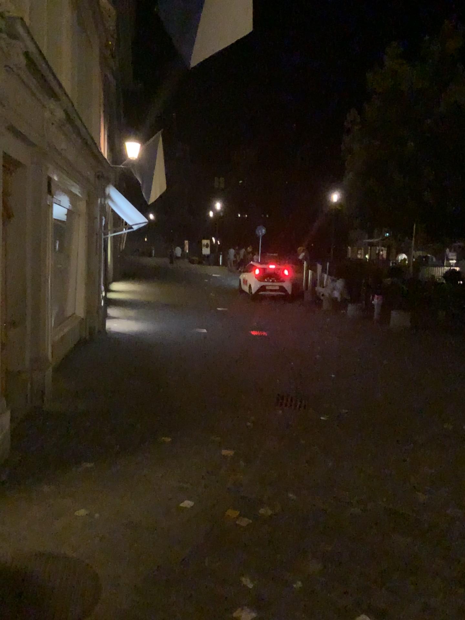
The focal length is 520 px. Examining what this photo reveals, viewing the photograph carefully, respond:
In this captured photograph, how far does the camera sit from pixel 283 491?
3.61 meters

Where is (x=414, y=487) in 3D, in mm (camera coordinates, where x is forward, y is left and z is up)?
(3758, -1328, -1336)

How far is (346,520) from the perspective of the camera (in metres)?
3.21

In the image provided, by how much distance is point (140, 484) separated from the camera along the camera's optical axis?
359 cm

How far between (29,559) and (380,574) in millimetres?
1806

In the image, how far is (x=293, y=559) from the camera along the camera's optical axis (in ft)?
9.09

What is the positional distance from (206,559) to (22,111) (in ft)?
11.9

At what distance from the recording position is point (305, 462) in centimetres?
417

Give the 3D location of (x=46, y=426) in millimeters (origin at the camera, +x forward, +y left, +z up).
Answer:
(4688, 1684, -1117)

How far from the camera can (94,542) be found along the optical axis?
2.82m

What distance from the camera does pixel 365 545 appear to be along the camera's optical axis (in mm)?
2936

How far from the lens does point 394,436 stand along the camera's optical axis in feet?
16.1

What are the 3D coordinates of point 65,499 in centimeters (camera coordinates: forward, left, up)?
(331, 106, -125)

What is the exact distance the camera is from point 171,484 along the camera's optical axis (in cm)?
363
